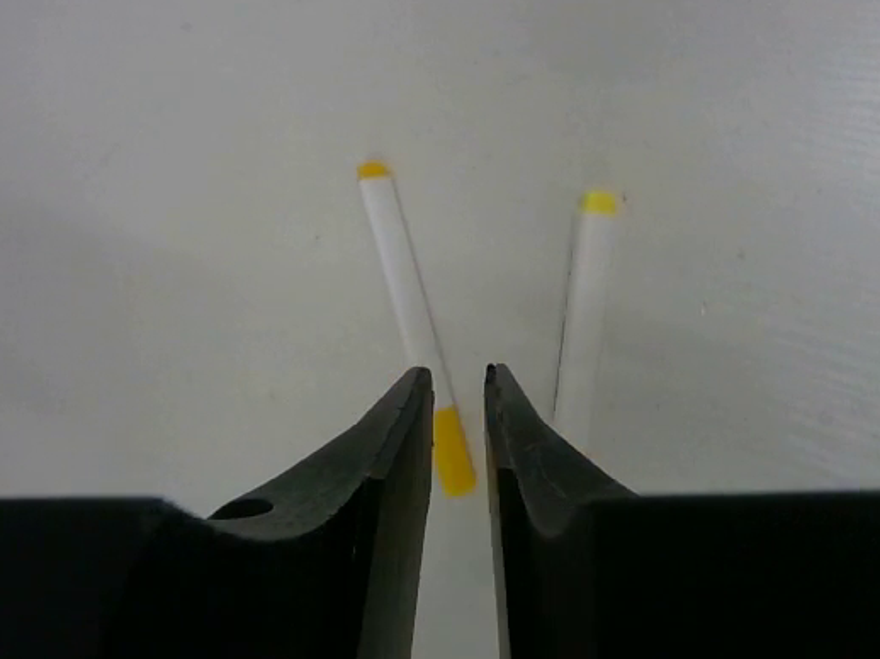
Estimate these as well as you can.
how far ahead along the gripper direction is the white marker at [374, 177]
In millimetres, please. A rough figure will do.
109 mm
Would the gripper have to move left or right to meet the white marker at [374, 177]?
left
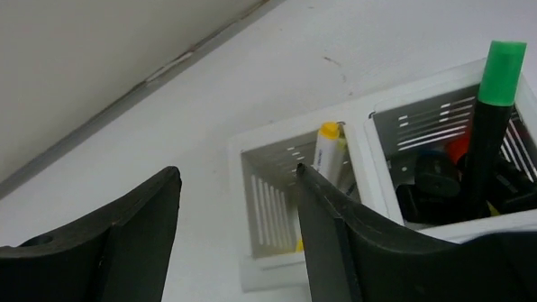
how far ahead along the gripper direction is the marker at [497, 88]
In millimetres, please. A rough figure will do.
50 mm
Would the gripper have to move left or right to meet the marker at [497, 88]?
right
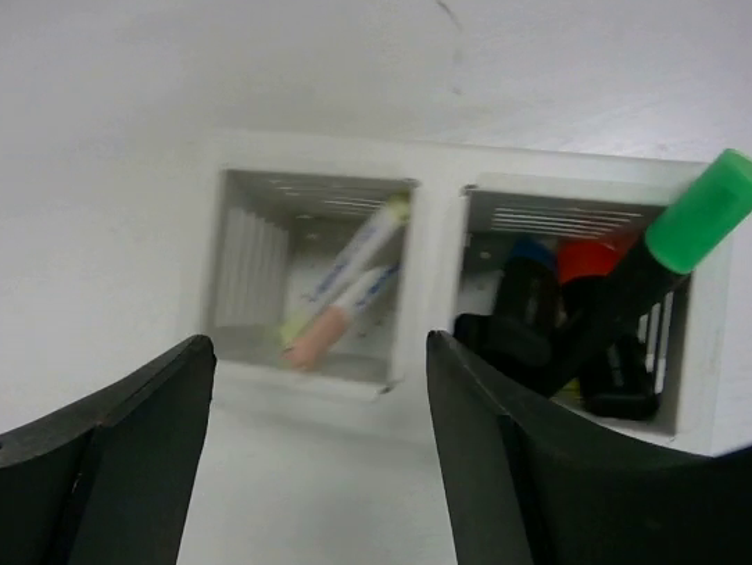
how far ahead along the gripper direction is the marker at [734, 183]
In millimetres, please. A rough figure will do.
29 mm
Would the gripper have to move left or right to meet the marker at [734, 183]?
right
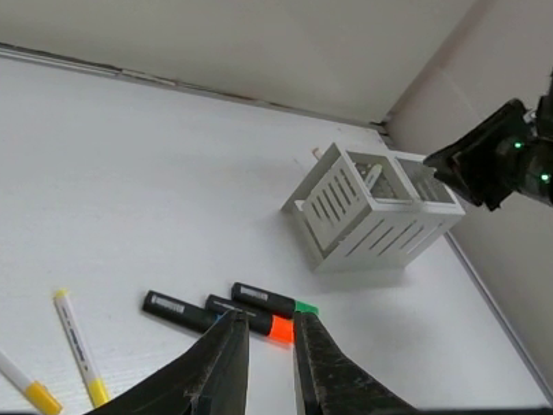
how far ahead along the gripper direction is the yellow cap at [37, 395]
In millimetres, please. A rough figure will do.
100 mm
Would the gripper have to move left or right to meet the yellow cap at [37, 395]?
left
